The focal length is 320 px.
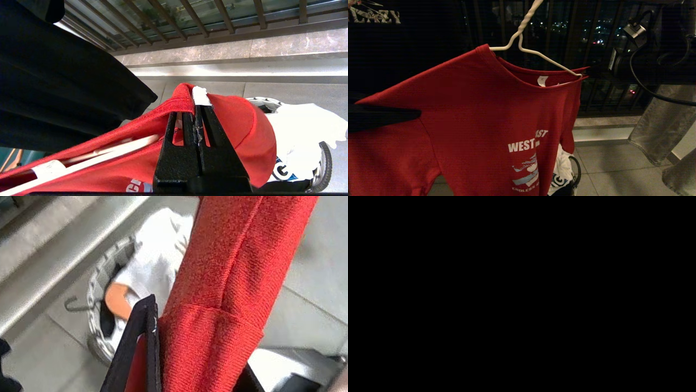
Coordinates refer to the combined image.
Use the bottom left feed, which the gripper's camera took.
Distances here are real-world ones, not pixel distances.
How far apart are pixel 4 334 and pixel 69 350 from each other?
20.8 centimetres

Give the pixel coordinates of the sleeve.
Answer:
[213, 363]

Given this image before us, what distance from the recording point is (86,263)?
1122mm

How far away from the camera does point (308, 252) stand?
121.0 centimetres

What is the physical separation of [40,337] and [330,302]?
97.3 centimetres

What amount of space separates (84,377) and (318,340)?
756mm

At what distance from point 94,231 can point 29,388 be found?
55.2 cm

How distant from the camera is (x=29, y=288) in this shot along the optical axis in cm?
95.8

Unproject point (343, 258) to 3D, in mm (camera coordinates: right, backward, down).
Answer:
(590, -1203, -122)

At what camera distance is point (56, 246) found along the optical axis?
936 mm

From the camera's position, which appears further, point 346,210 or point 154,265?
point 346,210

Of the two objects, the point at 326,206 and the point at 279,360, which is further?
the point at 326,206

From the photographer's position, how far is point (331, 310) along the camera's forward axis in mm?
1109

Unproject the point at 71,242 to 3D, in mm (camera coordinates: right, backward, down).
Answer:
(-323, -1004, -159)

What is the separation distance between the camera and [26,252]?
854mm

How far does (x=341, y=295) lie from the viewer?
113.7cm

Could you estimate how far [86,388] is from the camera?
96.3 centimetres
